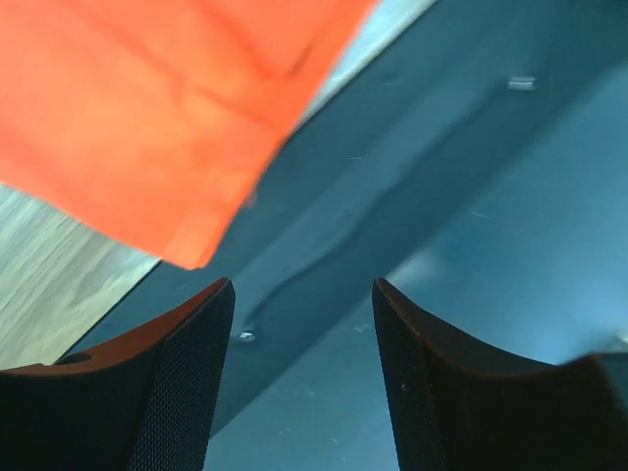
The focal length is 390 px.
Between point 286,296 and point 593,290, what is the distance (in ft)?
0.982

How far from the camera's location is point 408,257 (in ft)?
0.906

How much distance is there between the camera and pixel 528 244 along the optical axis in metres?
0.307

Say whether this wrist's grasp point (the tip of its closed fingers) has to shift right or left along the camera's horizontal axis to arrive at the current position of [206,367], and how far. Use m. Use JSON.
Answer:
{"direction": "left", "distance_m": 0.027}

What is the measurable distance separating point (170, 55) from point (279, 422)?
0.893ft

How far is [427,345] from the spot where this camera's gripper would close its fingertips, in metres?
0.073

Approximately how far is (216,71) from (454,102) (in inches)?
5.57

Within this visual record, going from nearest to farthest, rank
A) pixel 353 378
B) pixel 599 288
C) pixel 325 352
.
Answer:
pixel 325 352 → pixel 353 378 → pixel 599 288

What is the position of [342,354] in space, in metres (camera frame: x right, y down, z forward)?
(0.020, 0.088, 0.299)

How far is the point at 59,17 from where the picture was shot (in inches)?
6.37

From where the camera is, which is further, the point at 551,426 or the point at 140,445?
the point at 140,445

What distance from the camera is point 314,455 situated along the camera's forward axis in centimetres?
34.4

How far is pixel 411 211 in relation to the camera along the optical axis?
25.9cm

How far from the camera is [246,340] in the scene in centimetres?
26.5

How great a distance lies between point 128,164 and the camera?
0.195m

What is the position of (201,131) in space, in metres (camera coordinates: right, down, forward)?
(-0.060, -0.057, 0.199)

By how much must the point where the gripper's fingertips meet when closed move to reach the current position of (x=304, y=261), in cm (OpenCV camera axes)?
(-0.2, -0.3, 10.2)

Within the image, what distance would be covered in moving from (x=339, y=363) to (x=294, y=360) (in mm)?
38

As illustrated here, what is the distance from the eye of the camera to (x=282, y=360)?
0.283 meters

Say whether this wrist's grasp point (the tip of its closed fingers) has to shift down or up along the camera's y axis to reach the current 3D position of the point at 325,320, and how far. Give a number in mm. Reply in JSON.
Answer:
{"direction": "down", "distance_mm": 41}

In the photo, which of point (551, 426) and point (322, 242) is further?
point (322, 242)

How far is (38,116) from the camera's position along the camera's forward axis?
175 millimetres

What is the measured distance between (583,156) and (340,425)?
292mm

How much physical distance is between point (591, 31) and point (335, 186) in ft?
0.624

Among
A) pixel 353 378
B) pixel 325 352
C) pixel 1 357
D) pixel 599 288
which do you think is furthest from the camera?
pixel 599 288

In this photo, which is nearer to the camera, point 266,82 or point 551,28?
point 266,82

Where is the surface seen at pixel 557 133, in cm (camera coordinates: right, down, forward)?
(17.0, -7.5, 26.8)
